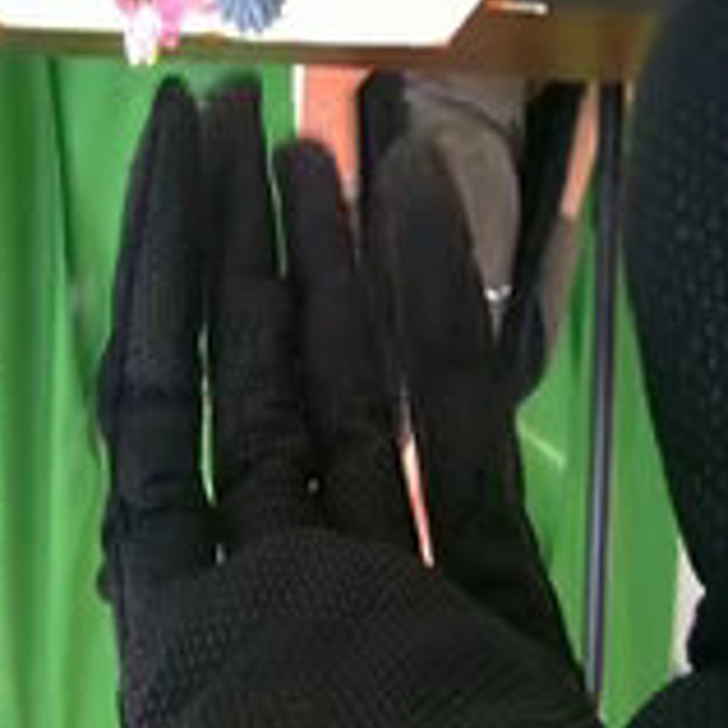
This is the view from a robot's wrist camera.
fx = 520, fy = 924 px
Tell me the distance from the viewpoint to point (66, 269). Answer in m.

Its depth is about 1.24 meters.

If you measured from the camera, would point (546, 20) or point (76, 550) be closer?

Looks like point (546, 20).

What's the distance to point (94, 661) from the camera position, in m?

Close to 1.32 meters.

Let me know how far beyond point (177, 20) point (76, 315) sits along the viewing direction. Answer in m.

1.01 meters behind.

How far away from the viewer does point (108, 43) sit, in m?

Its depth is about 0.34 meters.

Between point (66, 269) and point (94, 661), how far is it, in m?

About 0.57 meters apart.

